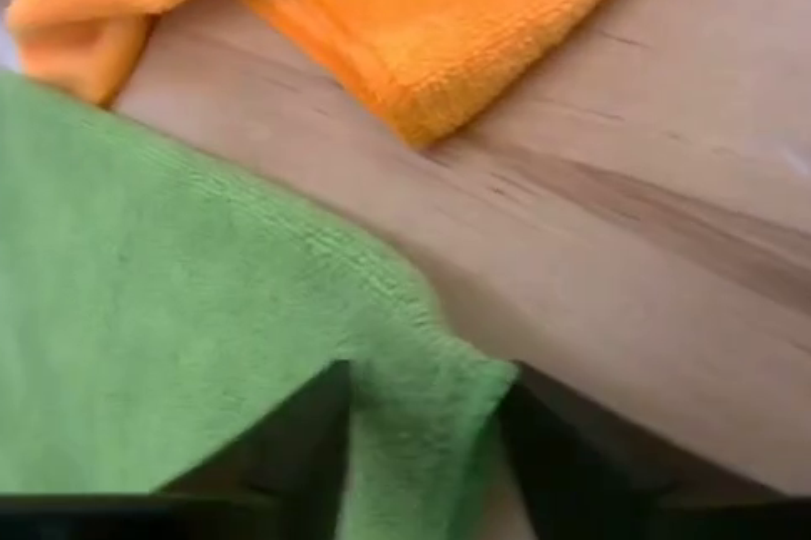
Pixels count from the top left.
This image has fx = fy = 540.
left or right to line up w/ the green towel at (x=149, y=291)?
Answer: Left, as far as I can tell.
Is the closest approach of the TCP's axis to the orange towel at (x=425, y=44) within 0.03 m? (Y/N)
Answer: N
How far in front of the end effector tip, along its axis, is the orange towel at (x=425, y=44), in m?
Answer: Close to 0.028 m.
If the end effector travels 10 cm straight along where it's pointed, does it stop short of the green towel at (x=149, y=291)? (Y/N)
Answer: N
